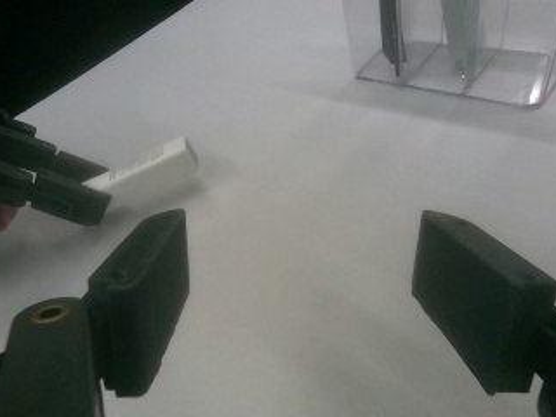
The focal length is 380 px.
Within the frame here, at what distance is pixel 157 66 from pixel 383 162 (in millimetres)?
302

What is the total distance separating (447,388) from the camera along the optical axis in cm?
14.1

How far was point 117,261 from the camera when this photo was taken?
0.239 ft

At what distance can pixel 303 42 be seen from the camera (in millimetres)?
357

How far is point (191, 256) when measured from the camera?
0.217 metres

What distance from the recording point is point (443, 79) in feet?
0.808

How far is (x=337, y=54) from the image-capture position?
0.325 meters

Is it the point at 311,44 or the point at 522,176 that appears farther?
the point at 311,44

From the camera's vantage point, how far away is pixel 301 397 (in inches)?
5.99

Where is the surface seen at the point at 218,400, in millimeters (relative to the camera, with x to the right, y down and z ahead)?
(-26, 82, 160)

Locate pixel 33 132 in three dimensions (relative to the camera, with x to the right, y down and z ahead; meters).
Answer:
(-0.166, -0.051, 0.250)

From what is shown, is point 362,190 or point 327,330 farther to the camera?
point 362,190

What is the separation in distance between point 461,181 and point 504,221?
0.031 m

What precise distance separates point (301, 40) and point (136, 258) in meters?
0.338

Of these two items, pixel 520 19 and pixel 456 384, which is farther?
pixel 520 19

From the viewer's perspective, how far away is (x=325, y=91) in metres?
0.292

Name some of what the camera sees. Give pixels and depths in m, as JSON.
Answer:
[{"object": "tube", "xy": [146, 164], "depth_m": 0.231}]

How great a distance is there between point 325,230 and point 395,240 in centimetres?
3.6
